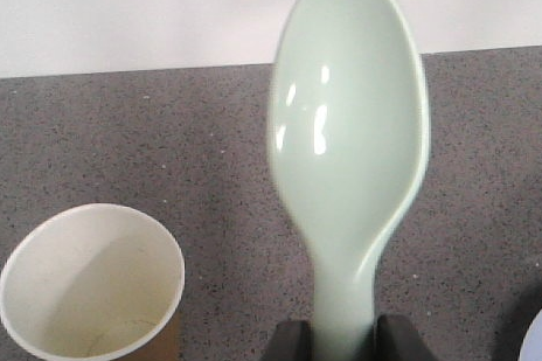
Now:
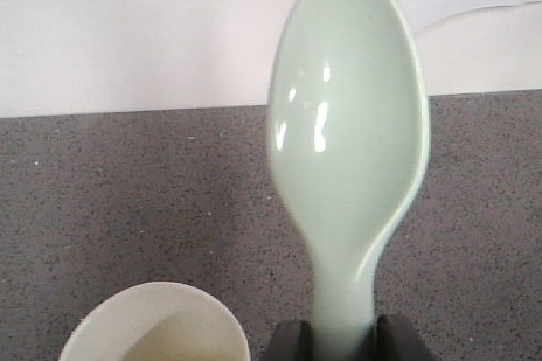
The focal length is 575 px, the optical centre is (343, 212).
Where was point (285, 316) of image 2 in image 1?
[237, 258]
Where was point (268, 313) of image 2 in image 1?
[220, 256]
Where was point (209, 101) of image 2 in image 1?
[164, 62]
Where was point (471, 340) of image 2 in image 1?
[415, 277]
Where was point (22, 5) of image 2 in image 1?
out of view
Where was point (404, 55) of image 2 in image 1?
moved
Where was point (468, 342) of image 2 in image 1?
[412, 279]
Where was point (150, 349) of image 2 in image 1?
[98, 278]
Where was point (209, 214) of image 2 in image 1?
[164, 167]
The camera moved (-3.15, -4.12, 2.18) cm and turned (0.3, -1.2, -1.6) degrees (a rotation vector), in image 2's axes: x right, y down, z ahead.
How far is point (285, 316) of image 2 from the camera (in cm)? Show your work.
In image 1: (237, 258)
Lens distortion: small
Corrected for the turn = (237, 258) rotated by (-0.3, 1.2, 1.6) degrees = (248, 258)
Shift in y = 258 − 316 = -58 px
Pixels from centre = 258 − 212 = 46 px
Depth = (focal length × move down − pixels from centre × move ahead) / shift = (575 × (-4.12) − 46 × 2.18) / (-58) = (-2369 − 100.28) / (-58) = -2469.28 / (-58) = 42.6 cm
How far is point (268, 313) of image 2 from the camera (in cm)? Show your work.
In image 1: (220, 256)
Lens distortion: small
Corrected for the turn = (220, 256) rotated by (-0.3, 1.2, 1.6) degrees = (231, 256)
Shift in y = 256 − 313 = -57 px
Pixels from centre = 256 − 212 = 44 px
Depth = (focal length × move down − pixels from centre × move ahead) / shift = (575 × (-4.12) − 44 × 2.18) / (-57) = (-2369 − 95.92) / (-57) = -2464.92 / (-57) = 43.2 cm
